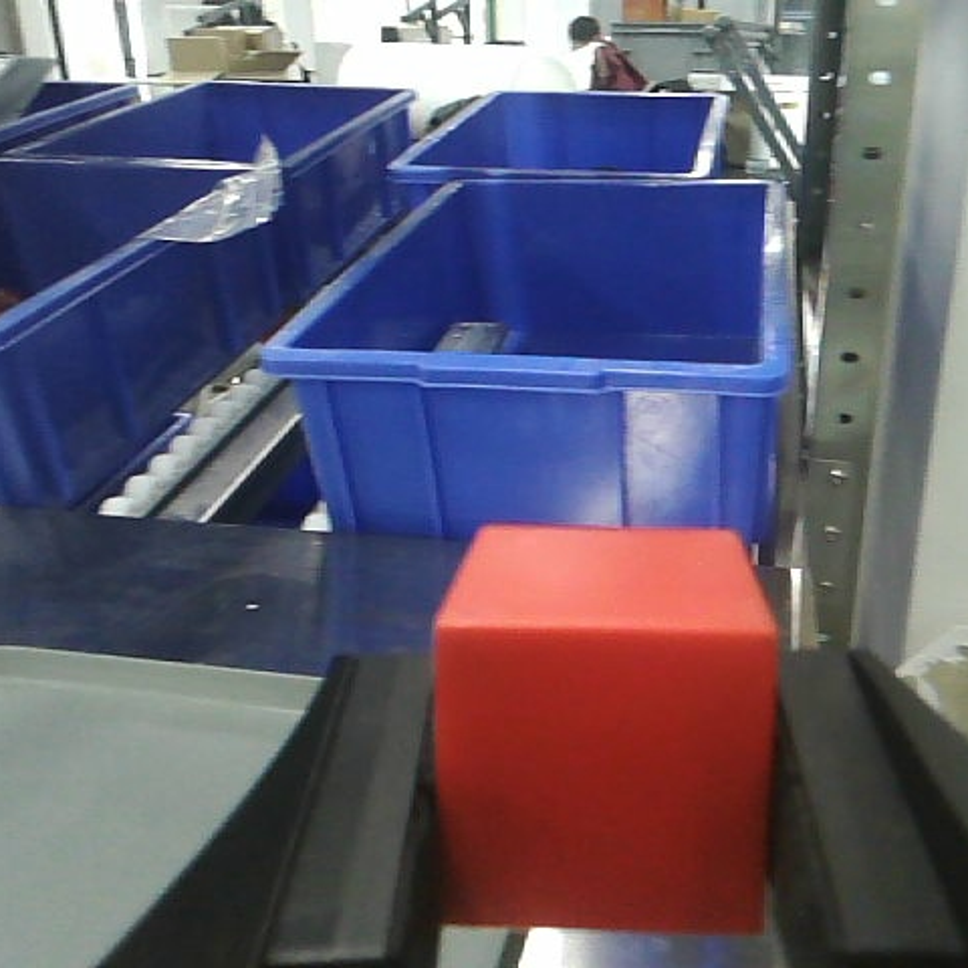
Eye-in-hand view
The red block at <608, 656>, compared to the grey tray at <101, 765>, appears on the right side in the image.
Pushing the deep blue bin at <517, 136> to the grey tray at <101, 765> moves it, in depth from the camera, closer
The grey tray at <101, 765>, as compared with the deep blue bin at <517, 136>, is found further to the left in the image.
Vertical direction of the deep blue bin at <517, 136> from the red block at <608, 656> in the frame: up
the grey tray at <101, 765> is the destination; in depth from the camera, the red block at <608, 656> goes farther
